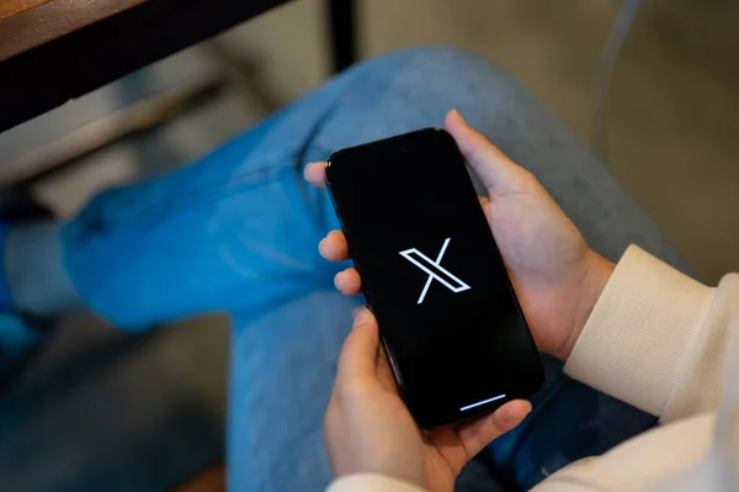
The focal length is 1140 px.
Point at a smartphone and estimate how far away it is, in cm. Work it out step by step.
Pixel: (432, 276)
Endpoints: (378, 141), (487, 412)
Apparent span = sqrt((487 - 378)**2 + (412 - 141)**2) = 292 px
Physical span ~ 14.2 cm
Depth = focal length * physical span / apparent span = 1140 * 14.2 / 292 = 55.4 cm
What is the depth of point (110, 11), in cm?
50.5
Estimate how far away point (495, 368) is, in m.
0.544
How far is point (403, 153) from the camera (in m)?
0.573
